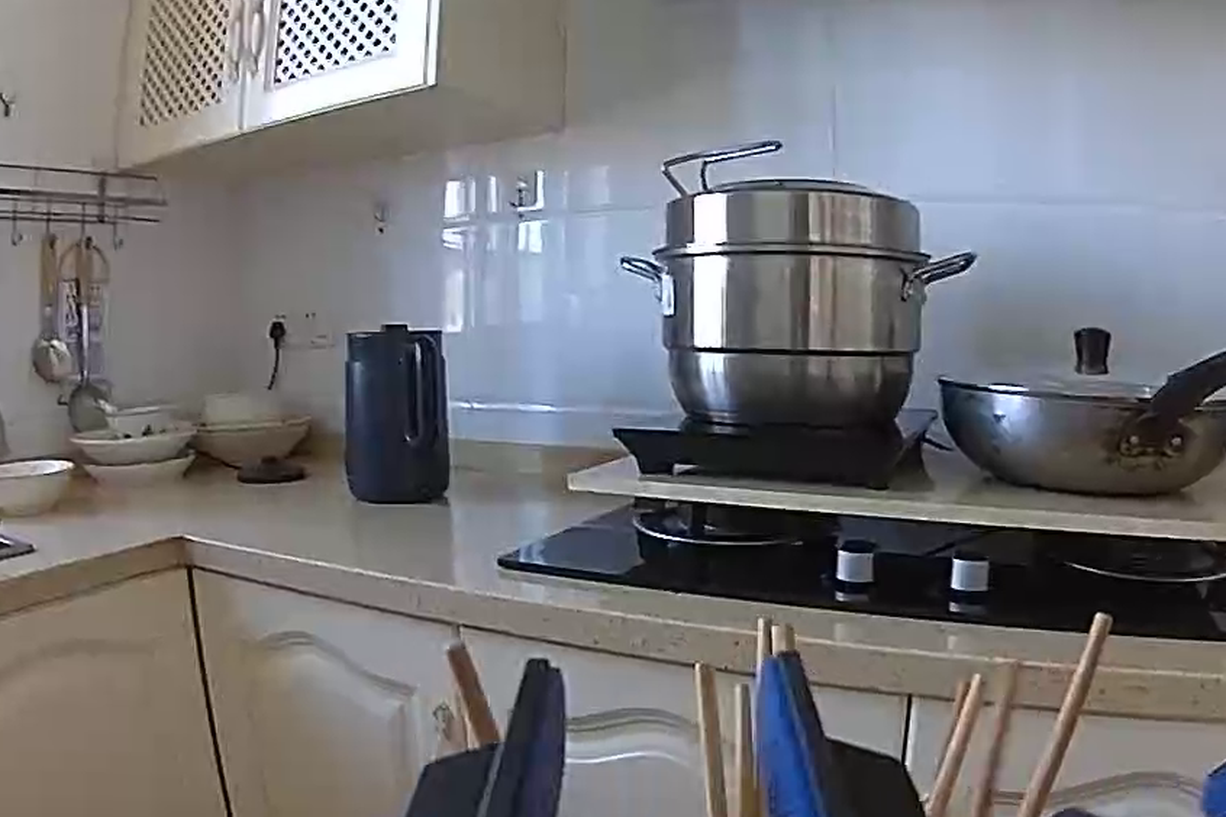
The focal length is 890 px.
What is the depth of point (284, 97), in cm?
115.3
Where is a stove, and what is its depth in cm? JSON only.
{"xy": [851, 565], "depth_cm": 74.7}
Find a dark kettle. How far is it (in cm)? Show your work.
Position in the image: (400, 448)
Endpoints: (345, 412), (447, 412)
Size in pixels = 447 - 345 = 102 px
Actual size ≈ 13.8 cm
Depth = focal length × actual size / size in pixels = 890 × 13.8 / 102 = 120.4 cm
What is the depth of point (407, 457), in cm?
114.4
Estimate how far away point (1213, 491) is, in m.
0.755
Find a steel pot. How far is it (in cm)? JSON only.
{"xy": [1093, 435], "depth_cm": 69.9}
